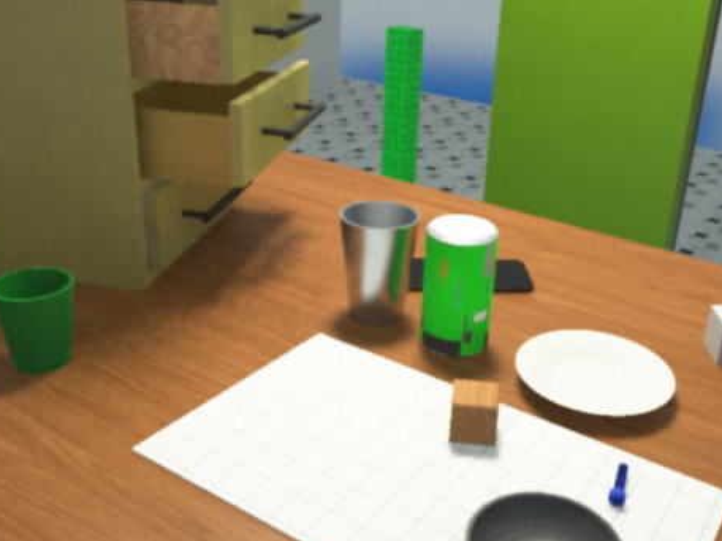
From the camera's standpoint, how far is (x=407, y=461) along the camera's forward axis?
24.11 inches

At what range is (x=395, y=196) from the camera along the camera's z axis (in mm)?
1151

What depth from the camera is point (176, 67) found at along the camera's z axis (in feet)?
2.558

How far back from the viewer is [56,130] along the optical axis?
2.657 feet

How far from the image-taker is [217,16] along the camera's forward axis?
2.462 feet

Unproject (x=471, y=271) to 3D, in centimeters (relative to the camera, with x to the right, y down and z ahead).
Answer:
(9.8, 0.0, 70.9)

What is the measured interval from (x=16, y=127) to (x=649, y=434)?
659 mm

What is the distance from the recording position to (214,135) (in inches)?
31.51

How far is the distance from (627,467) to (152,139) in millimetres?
541

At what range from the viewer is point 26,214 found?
33.76 inches

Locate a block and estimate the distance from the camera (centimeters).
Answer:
[474,413], 61.7 centimeters

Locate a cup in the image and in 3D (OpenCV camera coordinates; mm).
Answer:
[35, 320], at (-266, 40, 690)

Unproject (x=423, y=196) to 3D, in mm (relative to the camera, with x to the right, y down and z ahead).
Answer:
(91, -107, 1155)

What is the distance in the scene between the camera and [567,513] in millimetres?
532
